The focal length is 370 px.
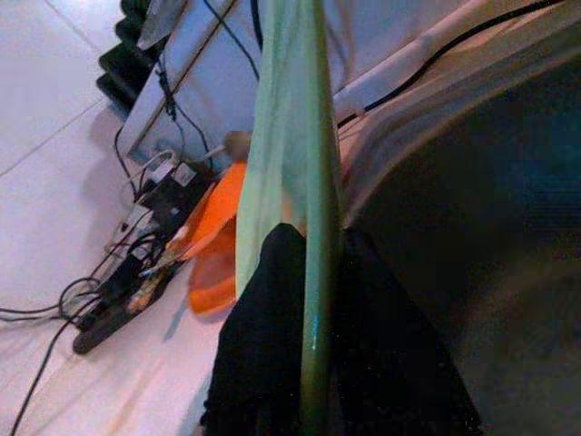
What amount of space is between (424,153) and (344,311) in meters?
0.258

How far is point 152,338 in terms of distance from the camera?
1.426 ft

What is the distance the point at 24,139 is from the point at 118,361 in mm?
553

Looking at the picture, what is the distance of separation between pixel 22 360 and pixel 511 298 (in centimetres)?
79.6

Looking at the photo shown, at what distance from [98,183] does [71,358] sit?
1.183 ft

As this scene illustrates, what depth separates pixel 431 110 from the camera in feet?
1.015

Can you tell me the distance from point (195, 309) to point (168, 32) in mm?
340

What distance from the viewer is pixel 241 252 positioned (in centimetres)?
17.7

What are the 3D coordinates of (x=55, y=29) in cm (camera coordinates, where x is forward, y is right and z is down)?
(81.3, -52.0, -40.7)

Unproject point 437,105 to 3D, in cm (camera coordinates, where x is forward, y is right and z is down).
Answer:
(30.6, 12.8, -8.9)

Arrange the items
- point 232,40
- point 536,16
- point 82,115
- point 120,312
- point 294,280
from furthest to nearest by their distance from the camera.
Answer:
point 82,115
point 120,312
point 232,40
point 536,16
point 294,280

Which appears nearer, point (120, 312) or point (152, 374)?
point (152, 374)

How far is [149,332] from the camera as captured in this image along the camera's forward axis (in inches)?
18.12

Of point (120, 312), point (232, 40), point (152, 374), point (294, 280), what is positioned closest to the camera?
point (294, 280)

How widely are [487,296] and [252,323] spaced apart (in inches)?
12.45

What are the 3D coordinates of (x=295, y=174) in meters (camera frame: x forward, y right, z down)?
(0.132, 0.003, -0.013)

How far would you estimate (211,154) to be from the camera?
0.664 m

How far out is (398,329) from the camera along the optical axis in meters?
0.061

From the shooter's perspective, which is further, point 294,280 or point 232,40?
point 232,40

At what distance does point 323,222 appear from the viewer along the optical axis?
0.070 metres

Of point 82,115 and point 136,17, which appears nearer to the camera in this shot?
point 136,17

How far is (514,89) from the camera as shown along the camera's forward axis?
251 millimetres

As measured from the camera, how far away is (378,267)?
0.236 ft
